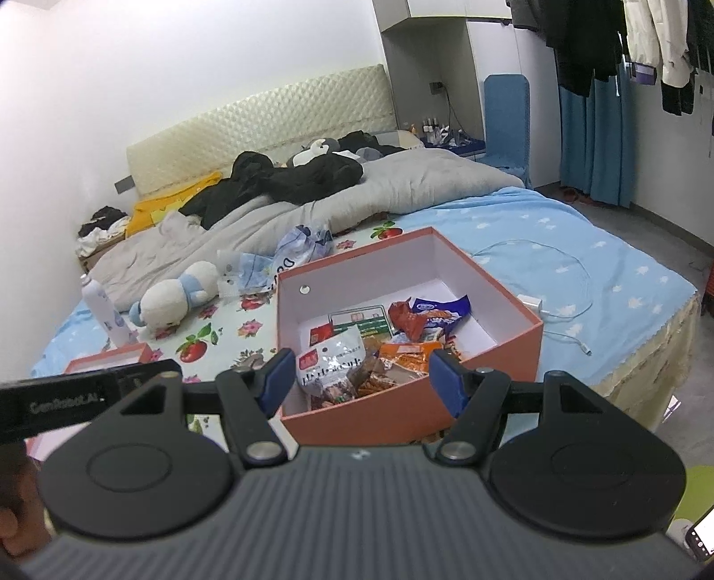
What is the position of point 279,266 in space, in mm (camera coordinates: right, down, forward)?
(-191, -24, 747)

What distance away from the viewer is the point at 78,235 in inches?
62.39

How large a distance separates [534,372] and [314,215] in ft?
2.36

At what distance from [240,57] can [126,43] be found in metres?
0.91

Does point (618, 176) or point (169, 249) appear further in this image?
point (618, 176)

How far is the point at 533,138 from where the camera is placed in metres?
1.90

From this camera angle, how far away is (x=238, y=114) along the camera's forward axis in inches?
70.94

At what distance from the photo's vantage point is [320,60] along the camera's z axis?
1813mm

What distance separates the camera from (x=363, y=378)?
0.41 m

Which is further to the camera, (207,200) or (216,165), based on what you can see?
(216,165)

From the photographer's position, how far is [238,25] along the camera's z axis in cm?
157.6

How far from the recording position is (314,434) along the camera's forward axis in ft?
1.04

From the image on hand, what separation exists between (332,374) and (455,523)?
38.8cm

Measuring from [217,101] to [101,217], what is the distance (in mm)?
1137

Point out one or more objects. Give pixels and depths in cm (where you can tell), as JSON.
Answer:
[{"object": "red packet", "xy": [408, 319], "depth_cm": 50.8}, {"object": "pink box", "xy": [527, 330]}, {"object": "plush toy", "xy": [174, 296], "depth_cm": 68.0}, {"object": "white spray bottle", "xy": [104, 312], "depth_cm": 58.6}]

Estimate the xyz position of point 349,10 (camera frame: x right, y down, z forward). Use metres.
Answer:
(-0.087, -1.771, 1.674)

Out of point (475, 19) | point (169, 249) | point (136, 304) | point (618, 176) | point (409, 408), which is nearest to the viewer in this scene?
point (409, 408)

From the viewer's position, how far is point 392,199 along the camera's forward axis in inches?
36.72
